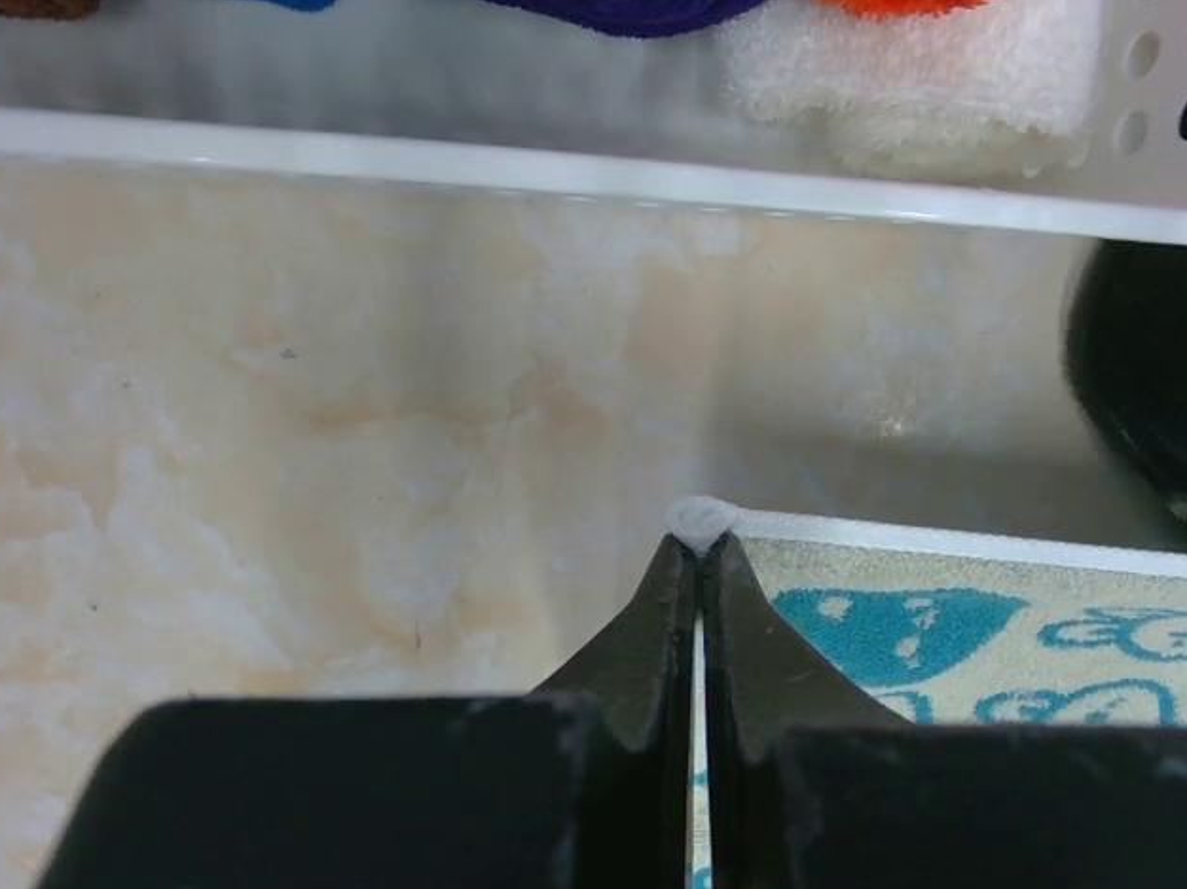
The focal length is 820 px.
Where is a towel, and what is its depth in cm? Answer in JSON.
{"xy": [947, 95], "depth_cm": 14.5}
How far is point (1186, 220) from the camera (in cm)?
13.2
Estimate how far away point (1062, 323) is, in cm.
22.1
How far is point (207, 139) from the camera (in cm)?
10.9
